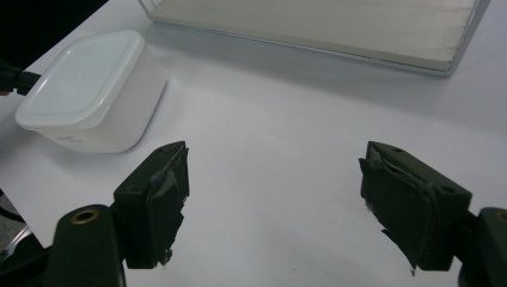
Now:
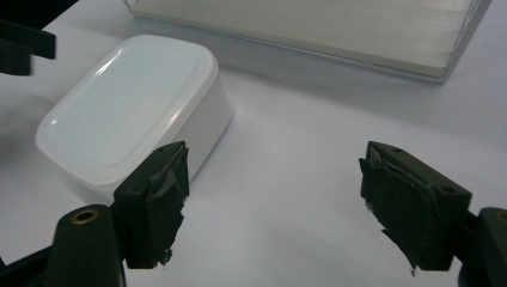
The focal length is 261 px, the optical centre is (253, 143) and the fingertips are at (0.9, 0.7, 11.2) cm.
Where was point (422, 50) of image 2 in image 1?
[429, 46]
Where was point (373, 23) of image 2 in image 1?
[380, 21]
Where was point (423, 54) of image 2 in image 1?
[430, 49]
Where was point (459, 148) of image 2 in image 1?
[464, 138]
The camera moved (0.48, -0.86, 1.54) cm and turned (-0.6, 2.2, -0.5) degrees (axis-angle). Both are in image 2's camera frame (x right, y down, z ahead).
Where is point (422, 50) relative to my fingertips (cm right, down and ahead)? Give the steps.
In image 1: (429, 46)
Lens distortion: small
Without the rotation = (429, 46) rotated by (0.6, -2.2, 0.5) degrees = (416, 47)
Parallax in x = 416 − 422 = -6 px, too small to triangulate
Estimated depth ≈ 20.6 cm
Right of the camera ≈ 13.5 cm
Down from the camera ≈ -7.4 cm
From the fingertips = (right, down, depth) − fingertips = (13.5, -7.4, 20.6) − (0.9, 0.7, 11.2) = (12.6, -8.1, 9.4) cm
Between the fingers? no
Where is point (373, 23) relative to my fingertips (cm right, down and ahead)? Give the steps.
In image 1: (380, 21)
Lens distortion: small
Without the rotation = (380, 21) rotated by (0.6, -2.2, 0.5) degrees = (369, 21)
Parallax in x = 369 − 373 = -4 px, too small to triangulate
Estimated depth ≈ 23.4 cm
Right of the camera ≈ 10.9 cm
Down from the camera ≈ -10.9 cm
From the fingertips = (right, down, depth) − fingertips = (10.9, -10.9, 23.4) − (0.9, 0.7, 11.2) = (10.0, -11.6, 12.2) cm
Between the fingers? no
